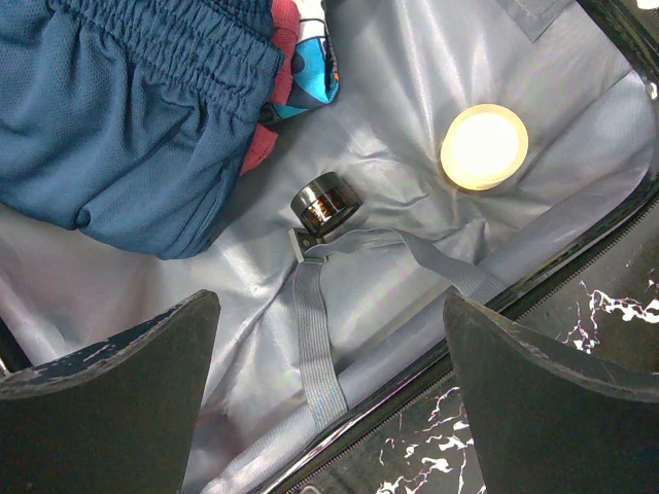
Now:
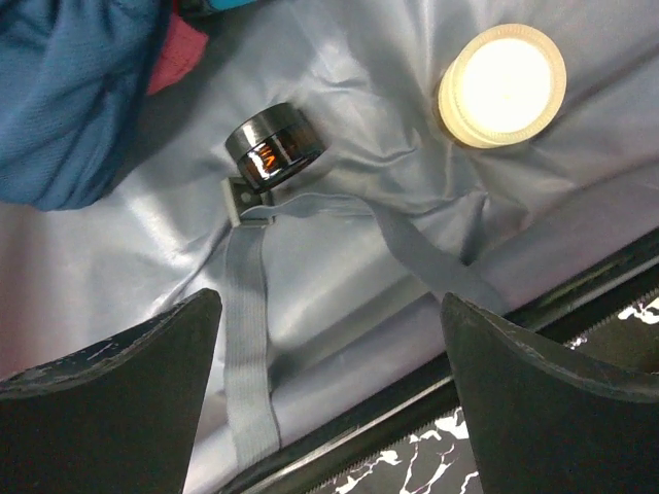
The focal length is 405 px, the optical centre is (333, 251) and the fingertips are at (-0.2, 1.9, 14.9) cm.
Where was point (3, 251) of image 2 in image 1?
[134, 293]
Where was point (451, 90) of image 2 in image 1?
[448, 151]
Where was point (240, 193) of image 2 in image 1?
[302, 240]
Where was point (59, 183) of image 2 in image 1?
[184, 235]
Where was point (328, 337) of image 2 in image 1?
[377, 336]
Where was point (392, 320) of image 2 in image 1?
[424, 310]
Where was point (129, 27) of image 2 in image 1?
[242, 129]
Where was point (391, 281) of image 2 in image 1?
[420, 292]
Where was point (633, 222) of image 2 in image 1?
[586, 217]
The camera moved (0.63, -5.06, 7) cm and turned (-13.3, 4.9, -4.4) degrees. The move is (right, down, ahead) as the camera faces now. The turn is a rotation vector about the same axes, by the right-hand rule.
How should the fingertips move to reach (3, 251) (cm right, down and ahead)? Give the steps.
Match in image 1: (134, 293)
Lens distortion: small
Corrected for the turn = (134, 293) rotated by (13.3, -4.9, 4.4) degrees = (88, 181)
Shift in x = 88 - 3 = 85 px
Pixels from centre = 88 - 333 = -245 px
Depth = (focal length × move right - pixels from centre × move ahead) / shift = (405 × 0.63 - (-245) × 7) / 85 = (255.15 - (-1715)) / 85 = 1970.15 / 85 = 23.2 cm
Right of the camera ≈ -19.2 cm
Down from the camera ≈ 0.0 cm
Offset = (right, down, depth) - fingertips = (-19.2, 0.0, 23.2) - (-0.2, 1.9, 14.9) = (-19.0, -1.9, 8.3) cm
Is that point where the fingertips would close? no
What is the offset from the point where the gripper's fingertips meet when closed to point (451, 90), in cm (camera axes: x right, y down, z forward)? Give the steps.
Match in image 1: (448, 151)
Lens distortion: small
Corrected for the turn = (448, 151) rotated by (13.3, -4.9, 4.4) degrees = (431, 56)
Shift in y = 56 - 90 = -34 px
Pixels from centre = 56 - 251 = -195 px
Depth = (focal length × move down - pixels from centre × move ahead) / shift = (405 × (-5.06) - (-195) × 7) / (-34) = (-2049.3 - (-1365)) / (-34) = -684.3 / (-34) = 20.1 cm
Right of the camera ≈ 5.9 cm
Down from the camera ≈ -8.1 cm
Offset = (right, down, depth) - fingertips = (5.9, -8.1, 20.1) - (-0.2, 1.9, 14.9) = (6.1, -10.0, 5.2) cm
Is that point where the fingertips would close? no
